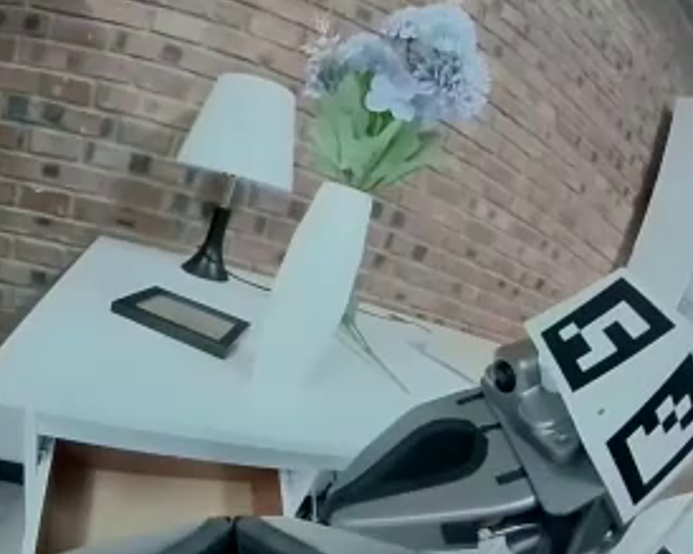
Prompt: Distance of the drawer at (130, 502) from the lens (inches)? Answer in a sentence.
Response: The distance from the camera to the drawer at (130, 502) is 14.9 inches.

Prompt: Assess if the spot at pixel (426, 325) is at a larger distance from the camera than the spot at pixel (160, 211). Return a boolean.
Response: true

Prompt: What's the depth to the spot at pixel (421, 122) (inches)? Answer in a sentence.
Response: Relative to the camera, the spot at pixel (421, 122) sits at a depth of 12.5 inches.

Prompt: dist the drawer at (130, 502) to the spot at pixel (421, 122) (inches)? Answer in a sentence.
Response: Taking depth into account, the drawer at (130, 502) and the spot at pixel (421, 122) are 20.9 inches apart.

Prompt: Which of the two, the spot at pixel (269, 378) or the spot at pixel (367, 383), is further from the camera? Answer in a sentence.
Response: For the spot at pixel (269, 378) versus the spot at pixel (367, 383), the deeper object is the spot at pixel (367, 383).

